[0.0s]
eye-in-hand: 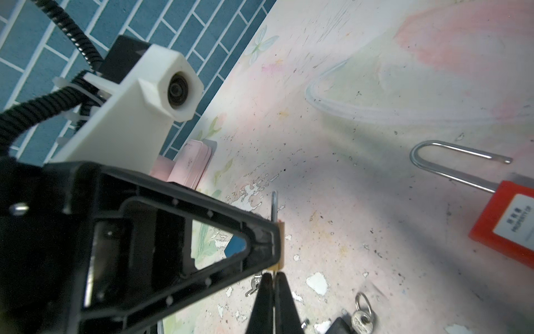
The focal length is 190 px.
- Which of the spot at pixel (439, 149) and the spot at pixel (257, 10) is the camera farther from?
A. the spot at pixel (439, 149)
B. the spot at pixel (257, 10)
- B. the spot at pixel (257, 10)
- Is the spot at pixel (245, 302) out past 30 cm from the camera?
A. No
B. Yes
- A. No
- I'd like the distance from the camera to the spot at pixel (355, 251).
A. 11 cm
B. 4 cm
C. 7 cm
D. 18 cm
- D. 18 cm
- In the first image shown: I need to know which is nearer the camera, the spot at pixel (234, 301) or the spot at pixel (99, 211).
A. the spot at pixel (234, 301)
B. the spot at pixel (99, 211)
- B. the spot at pixel (99, 211)
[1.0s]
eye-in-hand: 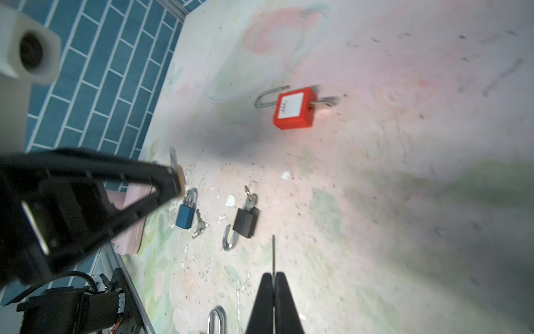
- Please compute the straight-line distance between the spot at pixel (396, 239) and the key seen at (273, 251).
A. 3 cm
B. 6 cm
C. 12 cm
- C. 12 cm
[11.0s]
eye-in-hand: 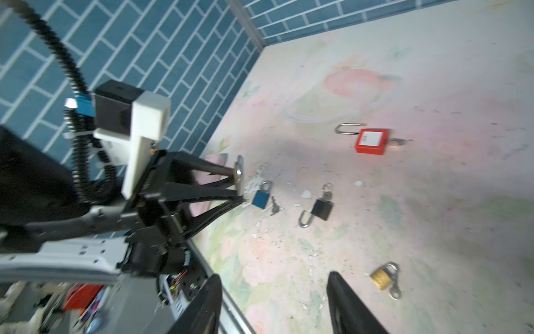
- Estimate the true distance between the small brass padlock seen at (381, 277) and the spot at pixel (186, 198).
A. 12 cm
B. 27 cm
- B. 27 cm
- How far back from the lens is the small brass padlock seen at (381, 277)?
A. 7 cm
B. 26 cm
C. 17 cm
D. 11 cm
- B. 26 cm
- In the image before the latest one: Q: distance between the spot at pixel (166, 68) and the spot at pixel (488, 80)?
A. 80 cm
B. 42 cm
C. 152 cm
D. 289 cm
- A. 80 cm
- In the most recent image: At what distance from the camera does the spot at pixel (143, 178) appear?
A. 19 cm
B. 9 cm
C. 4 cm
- A. 19 cm
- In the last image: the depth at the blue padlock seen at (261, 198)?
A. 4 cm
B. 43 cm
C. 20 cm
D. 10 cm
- B. 43 cm
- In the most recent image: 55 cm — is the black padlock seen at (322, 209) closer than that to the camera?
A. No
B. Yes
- B. Yes
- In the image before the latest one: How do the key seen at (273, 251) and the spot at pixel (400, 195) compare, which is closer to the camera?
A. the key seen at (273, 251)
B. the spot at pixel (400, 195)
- B. the spot at pixel (400, 195)
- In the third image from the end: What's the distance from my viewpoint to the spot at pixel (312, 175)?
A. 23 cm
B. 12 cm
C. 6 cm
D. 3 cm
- A. 23 cm
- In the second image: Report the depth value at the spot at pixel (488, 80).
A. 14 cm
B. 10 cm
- A. 14 cm
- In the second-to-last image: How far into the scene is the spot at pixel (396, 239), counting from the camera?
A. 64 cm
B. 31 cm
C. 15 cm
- C. 15 cm
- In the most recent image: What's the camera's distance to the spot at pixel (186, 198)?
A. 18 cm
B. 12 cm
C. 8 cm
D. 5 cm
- A. 18 cm
